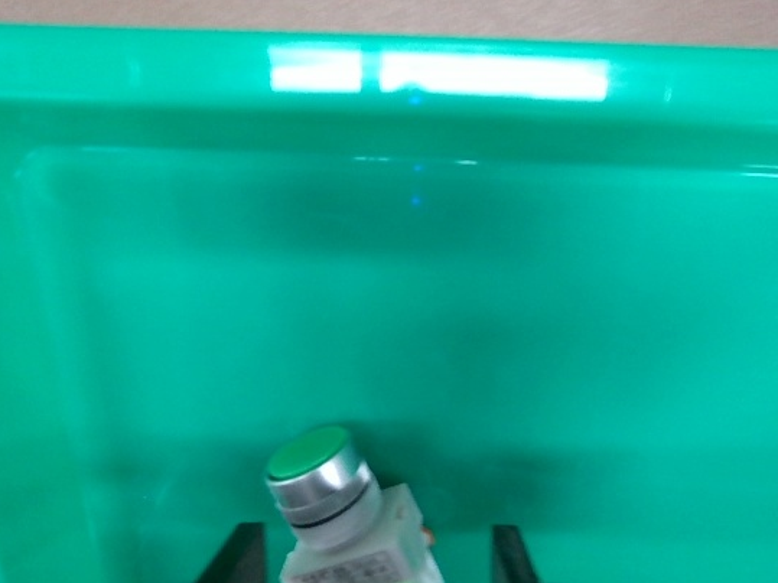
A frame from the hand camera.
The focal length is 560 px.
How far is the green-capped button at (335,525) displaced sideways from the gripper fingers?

Left 1.0 cm

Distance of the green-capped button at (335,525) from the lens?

15.0 cm

